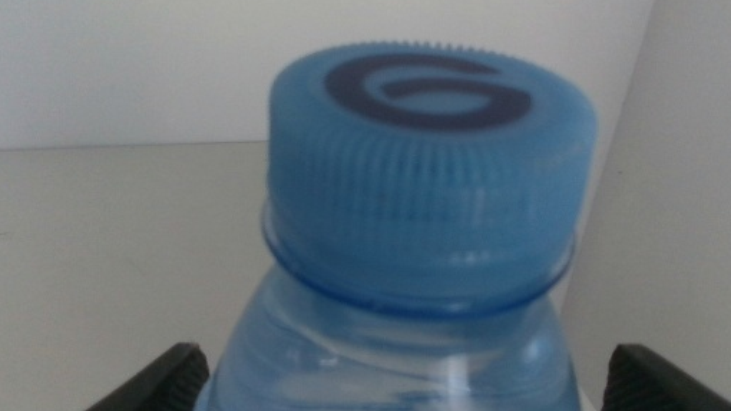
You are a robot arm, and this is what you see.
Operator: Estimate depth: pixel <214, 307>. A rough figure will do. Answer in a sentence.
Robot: In this image, the depth of pixel <214, 307> is roughly 27 cm.
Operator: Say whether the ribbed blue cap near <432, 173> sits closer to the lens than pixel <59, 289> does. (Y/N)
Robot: N
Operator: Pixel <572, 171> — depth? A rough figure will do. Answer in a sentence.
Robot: The picture puts pixel <572, 171> at a depth of 46 cm.
